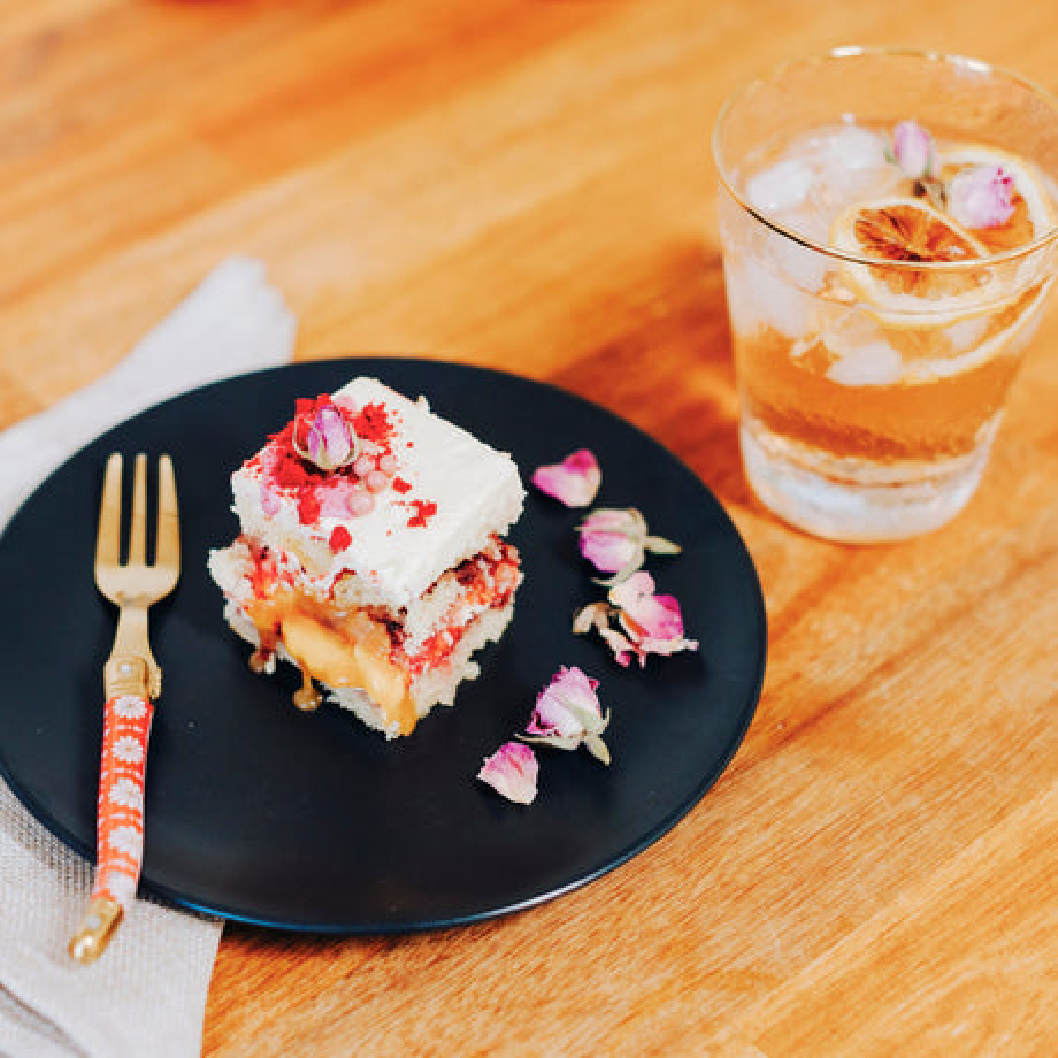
Operator: What depth would a depth sensor at the camera report for the square cake slice at (371, 553)? Answer in cm. A rough figure will do.
Robot: 50 centimeters
Operator: Hey, how wide's the white frosting layer? Answer in cm. A rough figure will do.
Robot: 6 centimeters
Operator: Where along the depth axis is the white frosting layer, counting from the camera? Answer in cm. A rough figure will do.
Robot: 51 centimeters
Operator: How far does the camera sit from the gold fork? Answer in cm. A rough figure will do.
Robot: 51 centimeters
